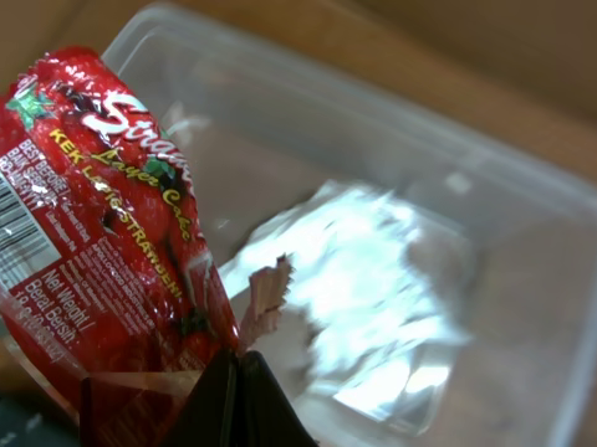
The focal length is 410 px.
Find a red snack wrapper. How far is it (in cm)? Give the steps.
Location: (61, 163)
Opposite edges: (21, 76), (151, 371)
Size in pixels = √((151 − 21)² + (371 − 76)²) = 322 px
True size ≈ 9.7 cm
Depth = focal length × true size / size in pixels = 410 × 9.7 / 322 = 12.4 cm
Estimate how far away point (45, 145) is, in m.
0.118
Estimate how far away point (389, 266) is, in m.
0.291
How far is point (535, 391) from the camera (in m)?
0.297
